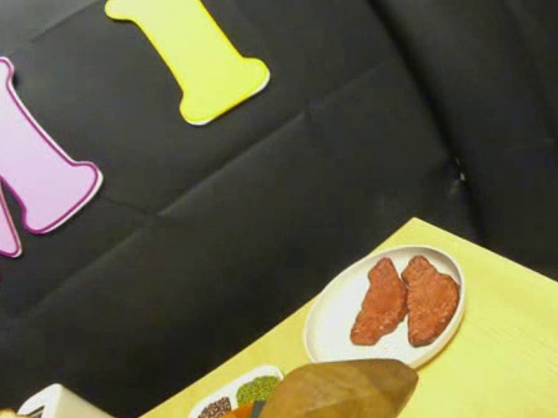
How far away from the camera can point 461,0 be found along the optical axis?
0.572m

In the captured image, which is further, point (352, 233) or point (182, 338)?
point (352, 233)

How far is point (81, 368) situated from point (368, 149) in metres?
0.713

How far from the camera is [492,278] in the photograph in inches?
15.97

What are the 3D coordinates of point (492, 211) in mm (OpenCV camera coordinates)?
(494, 1, 837)

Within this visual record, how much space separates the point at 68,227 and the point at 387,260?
489 mm

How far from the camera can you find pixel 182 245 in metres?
0.649

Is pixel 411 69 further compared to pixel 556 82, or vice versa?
pixel 411 69

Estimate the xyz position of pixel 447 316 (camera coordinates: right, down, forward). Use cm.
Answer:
(17.6, 12.6, 37.8)

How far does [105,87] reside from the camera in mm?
574

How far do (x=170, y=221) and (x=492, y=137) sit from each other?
64.3 centimetres

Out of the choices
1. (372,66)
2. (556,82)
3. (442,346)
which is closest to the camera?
(442,346)

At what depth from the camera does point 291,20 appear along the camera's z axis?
2.180ft

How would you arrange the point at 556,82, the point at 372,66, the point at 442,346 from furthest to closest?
the point at 372,66
the point at 556,82
the point at 442,346

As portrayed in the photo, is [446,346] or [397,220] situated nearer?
[446,346]

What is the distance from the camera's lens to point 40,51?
0.523 metres

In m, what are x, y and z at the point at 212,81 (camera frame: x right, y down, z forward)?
(-0.111, -0.242, 0.632)

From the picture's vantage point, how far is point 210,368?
0.689 meters

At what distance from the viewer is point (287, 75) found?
2.222ft

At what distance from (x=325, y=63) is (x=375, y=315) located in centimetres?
51.7

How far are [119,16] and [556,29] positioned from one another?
72.1 centimetres

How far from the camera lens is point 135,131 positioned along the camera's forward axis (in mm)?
601

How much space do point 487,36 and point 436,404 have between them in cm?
66.3
